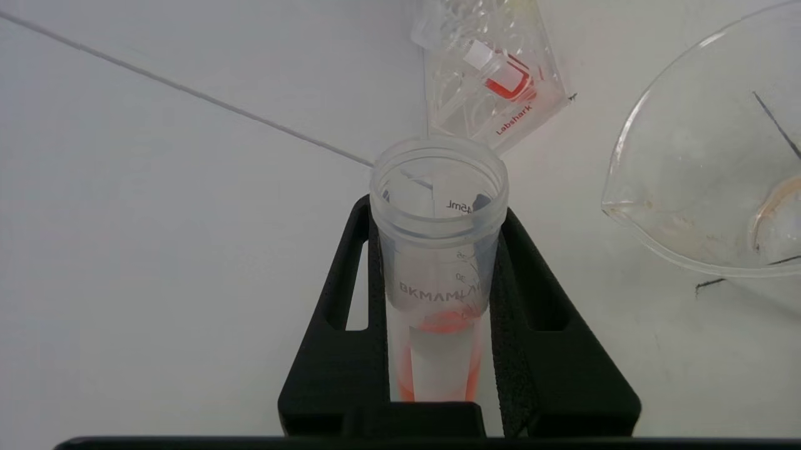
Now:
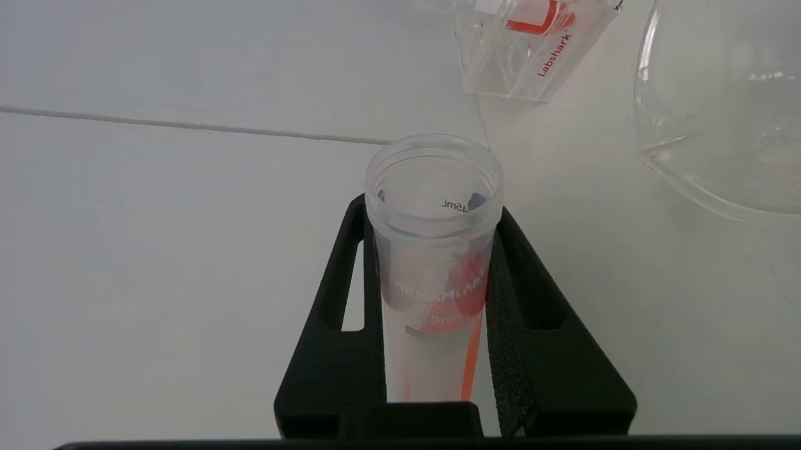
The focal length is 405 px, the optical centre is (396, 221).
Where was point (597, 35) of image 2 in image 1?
[550, 115]
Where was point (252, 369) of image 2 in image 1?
[153, 348]
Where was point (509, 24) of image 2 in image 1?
[487, 82]
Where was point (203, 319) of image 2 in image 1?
[108, 283]
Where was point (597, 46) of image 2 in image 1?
[546, 123]
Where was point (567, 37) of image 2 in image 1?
[528, 108]
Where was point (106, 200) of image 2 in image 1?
[20, 124]
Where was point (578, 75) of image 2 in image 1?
[524, 143]
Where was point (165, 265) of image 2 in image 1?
[77, 214]
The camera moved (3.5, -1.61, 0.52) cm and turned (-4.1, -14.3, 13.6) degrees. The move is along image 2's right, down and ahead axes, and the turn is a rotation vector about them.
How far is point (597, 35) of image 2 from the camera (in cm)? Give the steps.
Same point in image 1: (550, 115)
Lens distortion: small
With the camera's turn undone = (550, 115) rotated by (4.1, 14.3, -13.6) degrees = (646, 15)
Shift in x = 646 − 597 = 49 px
Pixels from centre = 646 − 396 = 250 px
Depth = (focal length × move right − pixels from centre × move ahead) ÷ shift = (405 × 3.5 − 250 × 0.52) ÷ 49 = (1417.5 − 130) ÷ 49 = 1287.5 ÷ 49 = 26.3 cm
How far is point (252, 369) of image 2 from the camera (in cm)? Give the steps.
Same point in image 1: (153, 348)
Lens distortion: small
With the camera's turn undone = (153, 348) rotated by (4.1, 14.3, -13.6) degrees = (305, 342)
Shift in x = 305 − 252 = 53 px
Pixels from centre = 305 − 396 = -91 px
Depth = (focal length × move right − pixels from centre × move ahead) ÷ shift = (405 × 3.5 − (-91) × 0.52) ÷ 53 = (1417.5 − (-47.32)) ÷ 53 = 1464.82 ÷ 53 = 27.6 cm
